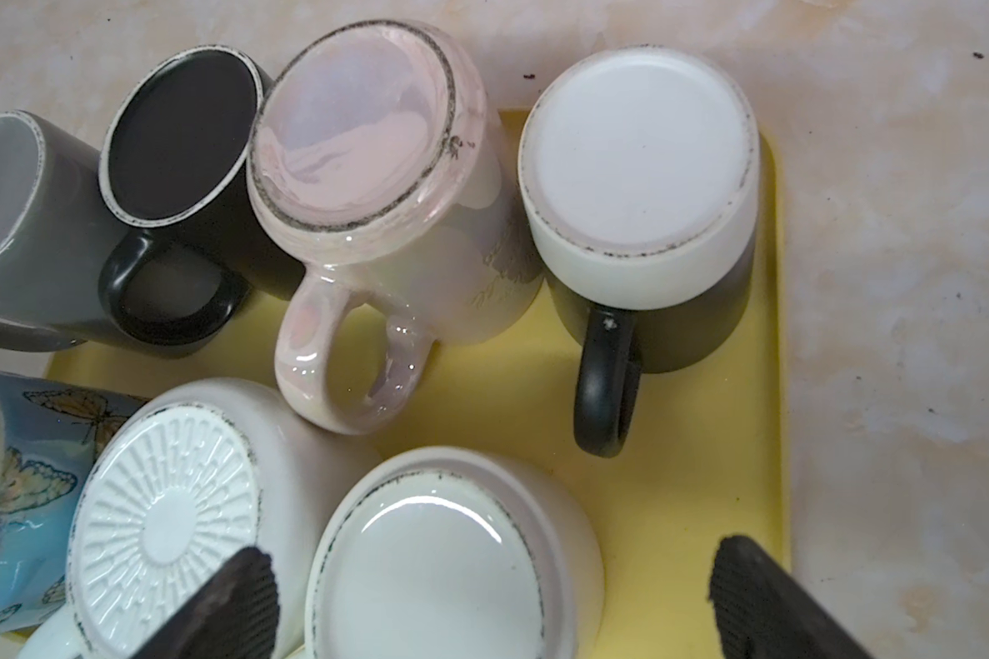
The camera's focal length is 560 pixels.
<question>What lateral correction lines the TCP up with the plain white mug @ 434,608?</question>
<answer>Left: 14 millimetres.</answer>
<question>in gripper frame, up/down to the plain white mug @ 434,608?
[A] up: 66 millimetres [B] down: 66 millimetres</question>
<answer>[B]</answer>
